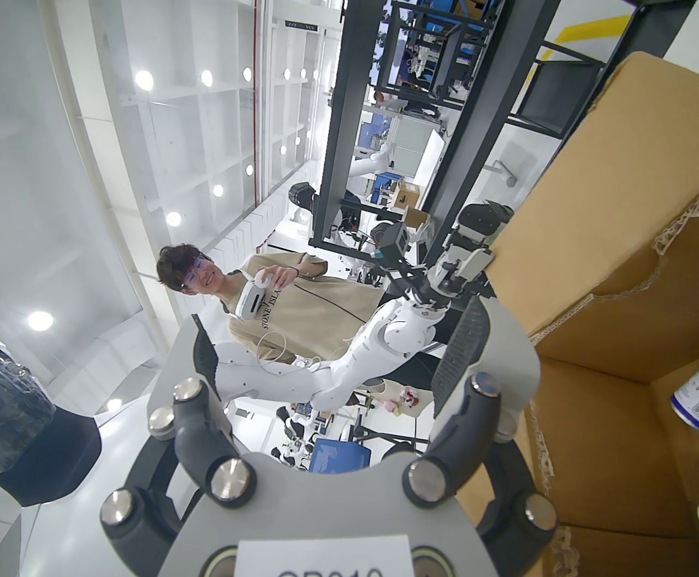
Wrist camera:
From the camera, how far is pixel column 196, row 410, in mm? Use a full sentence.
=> From the lens, pixel column 196, row 410 is about 73 mm away.
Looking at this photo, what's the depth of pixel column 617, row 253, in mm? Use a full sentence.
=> Measured from the camera, pixel column 617, row 253 is 168 mm away.
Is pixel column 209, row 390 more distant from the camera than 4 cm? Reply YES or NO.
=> YES.
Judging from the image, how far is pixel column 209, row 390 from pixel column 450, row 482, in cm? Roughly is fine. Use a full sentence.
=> distance from pixel column 209, row 390 to pixel column 450, row 482 is roughly 7 cm
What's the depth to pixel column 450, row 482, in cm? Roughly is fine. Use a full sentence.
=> Measured from the camera, pixel column 450, row 482 is 6 cm away.
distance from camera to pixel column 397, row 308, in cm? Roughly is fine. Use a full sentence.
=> The camera sees pixel column 397, row 308 at a depth of 49 cm.
